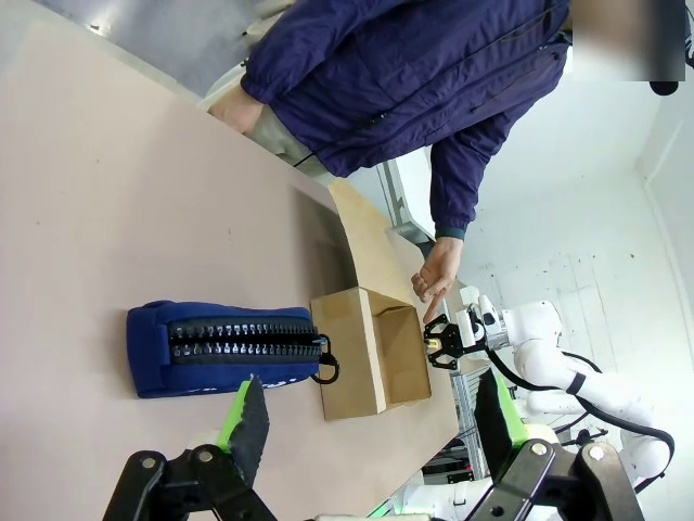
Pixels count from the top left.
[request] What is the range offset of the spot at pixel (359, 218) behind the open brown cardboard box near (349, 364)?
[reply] approx. 12.9 cm
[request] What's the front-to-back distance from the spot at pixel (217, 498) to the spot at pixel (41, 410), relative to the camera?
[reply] approx. 13.8 cm
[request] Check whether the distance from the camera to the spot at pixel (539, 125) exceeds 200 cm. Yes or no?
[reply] yes
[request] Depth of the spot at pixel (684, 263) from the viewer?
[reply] approx. 241.4 cm
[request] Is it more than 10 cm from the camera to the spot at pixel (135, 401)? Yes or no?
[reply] yes
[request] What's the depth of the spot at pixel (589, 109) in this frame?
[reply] approx. 229.0 cm
